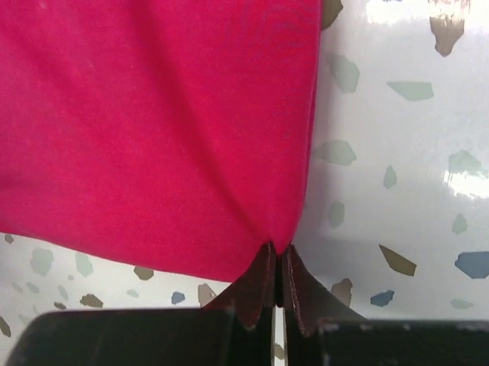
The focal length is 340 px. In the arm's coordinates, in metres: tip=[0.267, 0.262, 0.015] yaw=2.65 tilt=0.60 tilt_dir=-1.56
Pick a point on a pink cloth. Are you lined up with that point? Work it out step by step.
Pink cloth: at (156, 118)
Going straight down, the gripper lands at: (280, 251)
Error right in the picture ≈ -0.052 m
Error up in the picture ≈ 0.056 m
Picture right, in the arm's axes = (cos(yaw), sin(yaw)) = (cos(2.65), sin(2.65)) = (-0.882, 0.472)
Picture up, in the arm's axes = (-sin(yaw), cos(yaw)) = (-0.472, -0.882)
Move = error right × picture right + error up × picture up = -0.052 × (-0.882, 0.472) + 0.056 × (-0.472, -0.882) = (0.019, -0.074) m
Target = tip + move = (0.267, 0.262) + (0.019, -0.074) = (0.286, 0.188) m
Length of the move = √(0.019² + (-0.074)²) = 0.076 m
Lined up (within 0.02 m)? 0.076 ≥ 0.02, so no
